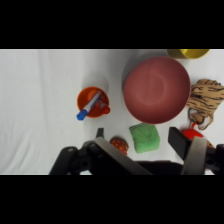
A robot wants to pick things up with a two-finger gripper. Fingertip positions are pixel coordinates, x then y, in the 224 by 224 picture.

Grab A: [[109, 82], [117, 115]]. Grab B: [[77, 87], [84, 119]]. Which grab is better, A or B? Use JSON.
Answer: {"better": "B", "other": "slips"}

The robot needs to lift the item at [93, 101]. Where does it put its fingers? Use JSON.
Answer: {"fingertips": [[85, 85], [96, 118]]}

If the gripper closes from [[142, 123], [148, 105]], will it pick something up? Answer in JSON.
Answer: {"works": true}

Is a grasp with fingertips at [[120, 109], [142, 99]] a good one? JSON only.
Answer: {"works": true}

